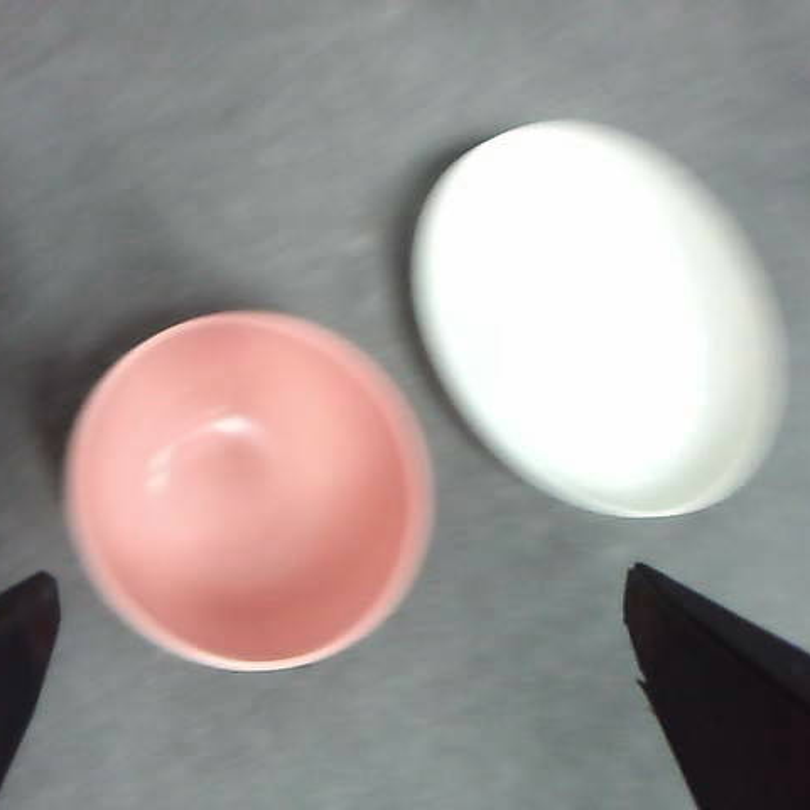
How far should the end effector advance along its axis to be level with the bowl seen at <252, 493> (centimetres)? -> approx. 17.1 cm
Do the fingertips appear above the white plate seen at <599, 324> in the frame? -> no
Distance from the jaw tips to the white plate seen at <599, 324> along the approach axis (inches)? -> approx. 11.0 in
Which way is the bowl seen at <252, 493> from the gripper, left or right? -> left
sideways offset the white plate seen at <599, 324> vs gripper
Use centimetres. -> right: 13.0 cm
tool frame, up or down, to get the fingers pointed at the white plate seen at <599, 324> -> down
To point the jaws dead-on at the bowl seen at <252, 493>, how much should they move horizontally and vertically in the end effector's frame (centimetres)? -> left: 3.8 cm, then down: 7.0 cm
